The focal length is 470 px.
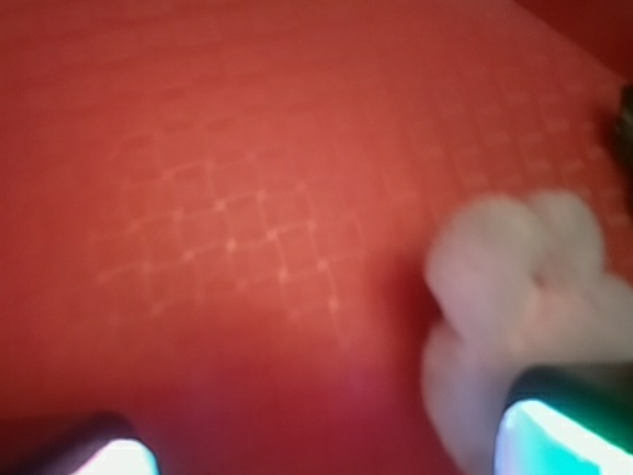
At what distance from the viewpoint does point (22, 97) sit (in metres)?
0.085

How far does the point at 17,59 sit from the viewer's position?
0.282 feet

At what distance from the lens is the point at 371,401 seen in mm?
88

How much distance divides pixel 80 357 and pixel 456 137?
84 mm

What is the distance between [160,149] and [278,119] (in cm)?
2.3

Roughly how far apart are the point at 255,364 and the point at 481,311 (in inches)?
1.68

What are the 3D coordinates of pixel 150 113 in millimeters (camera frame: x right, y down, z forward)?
(-31, -23, 89)

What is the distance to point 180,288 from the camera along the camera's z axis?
86 millimetres

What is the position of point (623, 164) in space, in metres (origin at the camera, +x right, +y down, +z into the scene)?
(0.069, -0.017, 0.102)

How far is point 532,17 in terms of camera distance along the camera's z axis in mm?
106

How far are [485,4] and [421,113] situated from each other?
1.22 inches

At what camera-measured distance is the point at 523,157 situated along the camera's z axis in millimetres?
100

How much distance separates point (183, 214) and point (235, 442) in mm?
43

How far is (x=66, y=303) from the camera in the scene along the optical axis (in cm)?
8.2

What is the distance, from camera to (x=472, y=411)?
0.069 metres

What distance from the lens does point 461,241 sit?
0.065 m

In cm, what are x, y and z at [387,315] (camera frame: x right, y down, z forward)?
(1.4, 1.5, 9.1)

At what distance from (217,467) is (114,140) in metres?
0.062
